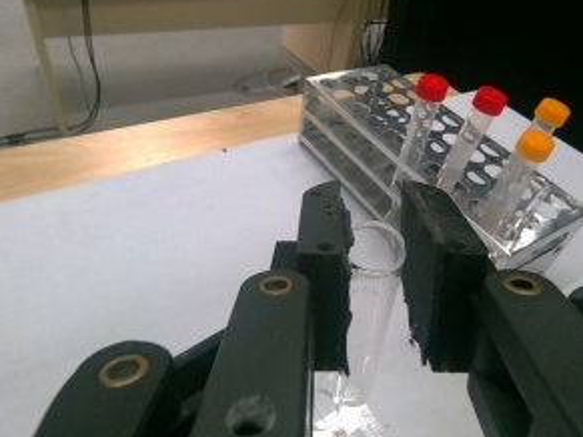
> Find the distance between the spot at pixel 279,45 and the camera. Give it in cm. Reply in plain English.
It's roughly 232.2 centimetres from the lens.
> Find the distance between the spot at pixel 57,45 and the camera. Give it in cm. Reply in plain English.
It's roughly 137.0 centimetres from the lens.
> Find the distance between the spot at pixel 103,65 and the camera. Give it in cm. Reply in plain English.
It's roughly 191.9 centimetres from the lens.
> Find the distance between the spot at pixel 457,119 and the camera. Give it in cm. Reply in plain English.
It's roughly 37.6 centimetres from the lens.
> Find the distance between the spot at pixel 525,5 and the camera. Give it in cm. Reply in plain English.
It's roughly 105.0 centimetres from the lens.
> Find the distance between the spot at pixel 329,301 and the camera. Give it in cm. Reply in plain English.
It's roughly 8.2 centimetres from the lens.
